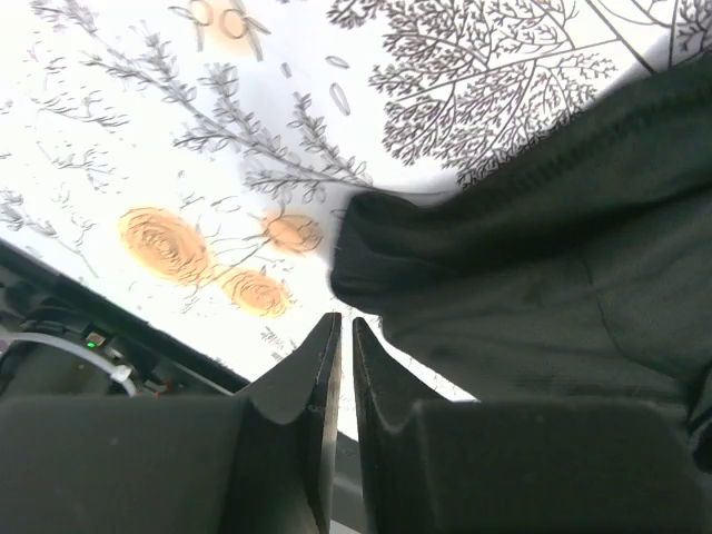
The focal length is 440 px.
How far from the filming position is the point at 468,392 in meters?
0.189

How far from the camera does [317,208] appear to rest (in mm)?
146

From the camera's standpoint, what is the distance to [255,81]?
0.397 ft

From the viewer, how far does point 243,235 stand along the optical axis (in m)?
0.160

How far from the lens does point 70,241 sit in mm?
182

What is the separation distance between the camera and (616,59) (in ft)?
0.329

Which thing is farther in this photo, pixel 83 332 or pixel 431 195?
pixel 83 332

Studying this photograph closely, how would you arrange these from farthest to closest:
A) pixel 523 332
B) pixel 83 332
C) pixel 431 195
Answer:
pixel 83 332
pixel 523 332
pixel 431 195

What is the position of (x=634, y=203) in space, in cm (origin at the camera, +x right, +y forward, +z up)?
(8.0, 12.1, 1.9)

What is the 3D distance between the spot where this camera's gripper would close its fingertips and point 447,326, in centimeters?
4.3

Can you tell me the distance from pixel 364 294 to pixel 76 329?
14.6 centimetres

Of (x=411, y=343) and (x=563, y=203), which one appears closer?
(x=563, y=203)

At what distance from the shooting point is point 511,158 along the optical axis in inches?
4.79

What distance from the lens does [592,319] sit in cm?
15.0

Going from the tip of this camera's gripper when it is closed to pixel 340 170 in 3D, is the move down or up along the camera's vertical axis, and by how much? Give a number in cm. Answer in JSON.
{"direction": "up", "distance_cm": 4.9}

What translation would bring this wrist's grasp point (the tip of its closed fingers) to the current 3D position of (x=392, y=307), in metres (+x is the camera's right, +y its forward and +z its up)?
(0.018, 0.014, 0.004)

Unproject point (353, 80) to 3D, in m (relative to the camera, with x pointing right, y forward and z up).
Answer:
(0.002, 0.116, 0.051)

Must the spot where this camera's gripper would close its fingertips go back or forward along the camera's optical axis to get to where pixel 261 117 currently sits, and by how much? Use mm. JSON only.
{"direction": "back", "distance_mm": 21}

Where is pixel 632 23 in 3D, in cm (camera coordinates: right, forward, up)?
(6.3, 9.5, 5.5)

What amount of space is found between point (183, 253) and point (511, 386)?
14.6 cm

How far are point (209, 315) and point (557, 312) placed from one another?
5.64 inches

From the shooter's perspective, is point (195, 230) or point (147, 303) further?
point (147, 303)

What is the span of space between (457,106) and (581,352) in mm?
106

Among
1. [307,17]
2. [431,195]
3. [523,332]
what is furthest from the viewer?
[523,332]

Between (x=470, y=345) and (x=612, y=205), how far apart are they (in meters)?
0.073

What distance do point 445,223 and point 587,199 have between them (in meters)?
0.040

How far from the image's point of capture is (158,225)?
0.166m
